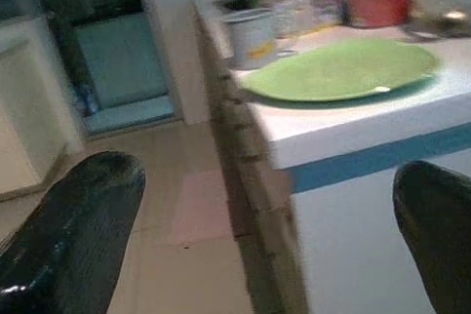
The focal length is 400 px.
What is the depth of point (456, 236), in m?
0.075
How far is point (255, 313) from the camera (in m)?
1.157
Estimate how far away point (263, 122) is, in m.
0.425
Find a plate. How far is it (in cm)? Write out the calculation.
Location: (354, 68)
Opposite edges: (246, 89), (431, 53)
Size in the image = √((431 − 246)² + (89 − 53)²) = 188 px
Real size ≈ 22.7 cm
Distance from the camera = focal length × real size ÷ size in the image = 400 × 22.7 ÷ 188 = 48.3 cm
